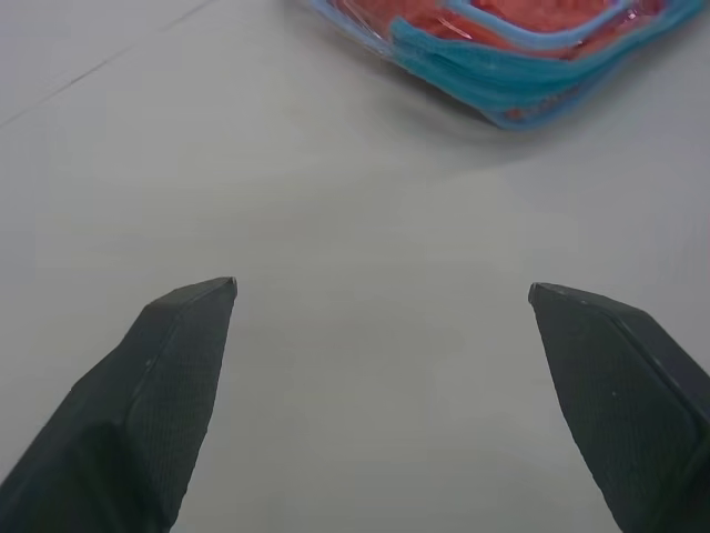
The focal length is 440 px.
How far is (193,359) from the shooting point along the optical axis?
7.5 cm

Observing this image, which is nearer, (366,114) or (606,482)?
(606,482)

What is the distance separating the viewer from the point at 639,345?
66 mm

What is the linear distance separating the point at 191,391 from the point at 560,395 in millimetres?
70

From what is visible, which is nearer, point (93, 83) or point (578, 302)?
point (578, 302)

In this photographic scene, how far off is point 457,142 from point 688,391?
5.48 inches

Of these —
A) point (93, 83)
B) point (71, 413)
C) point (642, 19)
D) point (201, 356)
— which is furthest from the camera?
point (93, 83)

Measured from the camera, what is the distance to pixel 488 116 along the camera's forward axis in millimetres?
178

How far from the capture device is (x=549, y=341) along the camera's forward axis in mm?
91

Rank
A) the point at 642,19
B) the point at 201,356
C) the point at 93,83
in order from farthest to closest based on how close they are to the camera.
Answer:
the point at 93,83, the point at 642,19, the point at 201,356

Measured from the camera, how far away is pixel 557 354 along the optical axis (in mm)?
88

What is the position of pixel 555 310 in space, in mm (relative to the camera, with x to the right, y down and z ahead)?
(41, 9, 89)

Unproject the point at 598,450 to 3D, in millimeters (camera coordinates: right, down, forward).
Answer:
(41, 31, 73)

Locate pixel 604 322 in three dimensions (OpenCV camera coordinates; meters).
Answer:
(0.042, 0.009, 0.072)

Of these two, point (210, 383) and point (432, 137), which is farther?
point (432, 137)

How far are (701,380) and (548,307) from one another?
0.110ft

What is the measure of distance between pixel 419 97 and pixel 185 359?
0.536 ft

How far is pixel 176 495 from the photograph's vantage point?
6.7 cm

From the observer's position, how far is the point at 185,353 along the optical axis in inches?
2.81

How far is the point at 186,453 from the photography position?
0.231ft

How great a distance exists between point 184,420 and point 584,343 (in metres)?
0.070

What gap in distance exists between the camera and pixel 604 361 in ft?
0.236
